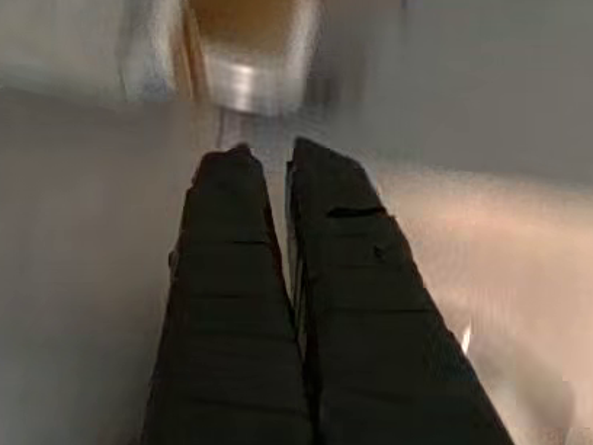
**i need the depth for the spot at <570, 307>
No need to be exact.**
It's 1.14 meters away.

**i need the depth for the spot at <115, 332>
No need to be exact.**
It's 1.02 meters away.

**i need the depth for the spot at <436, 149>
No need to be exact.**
It's 0.57 meters away.

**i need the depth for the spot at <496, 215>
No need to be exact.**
It's 1.10 meters away.

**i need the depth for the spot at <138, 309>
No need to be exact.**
It's 1.02 meters away.

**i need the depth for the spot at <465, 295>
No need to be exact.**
It's 1.11 meters away.

